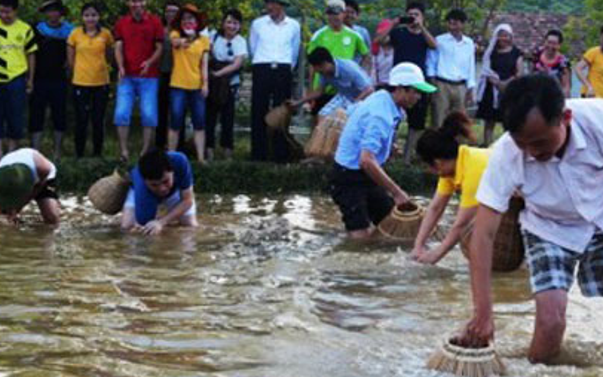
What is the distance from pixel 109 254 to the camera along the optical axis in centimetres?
1054

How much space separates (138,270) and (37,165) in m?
2.76

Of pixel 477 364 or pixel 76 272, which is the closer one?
pixel 477 364

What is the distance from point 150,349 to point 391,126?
4760mm

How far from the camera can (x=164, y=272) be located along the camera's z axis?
31.8ft

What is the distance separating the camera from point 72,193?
14.9m

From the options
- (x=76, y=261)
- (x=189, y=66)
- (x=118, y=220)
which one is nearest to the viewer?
(x=76, y=261)

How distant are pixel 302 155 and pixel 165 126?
1.70 metres

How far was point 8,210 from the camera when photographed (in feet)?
39.4

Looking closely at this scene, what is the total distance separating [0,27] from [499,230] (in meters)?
8.78

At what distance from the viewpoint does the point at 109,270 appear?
31.9ft

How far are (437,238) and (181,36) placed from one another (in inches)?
238

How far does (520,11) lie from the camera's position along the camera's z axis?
51.1 meters

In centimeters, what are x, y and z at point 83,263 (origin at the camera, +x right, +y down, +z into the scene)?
(-156, 54, 1005)

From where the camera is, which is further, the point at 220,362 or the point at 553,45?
the point at 553,45

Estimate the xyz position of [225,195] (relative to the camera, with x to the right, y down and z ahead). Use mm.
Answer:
(-838, 72, 15153)

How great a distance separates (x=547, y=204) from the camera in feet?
21.8

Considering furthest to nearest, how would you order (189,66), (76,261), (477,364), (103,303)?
(189,66) → (76,261) → (103,303) → (477,364)

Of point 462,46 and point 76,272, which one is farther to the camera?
point 462,46

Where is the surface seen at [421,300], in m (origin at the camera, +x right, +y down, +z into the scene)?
(0.77, 0.72, 8.75)

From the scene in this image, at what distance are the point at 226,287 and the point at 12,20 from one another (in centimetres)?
754

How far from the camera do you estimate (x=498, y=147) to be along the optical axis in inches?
253

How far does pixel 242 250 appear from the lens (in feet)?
35.8
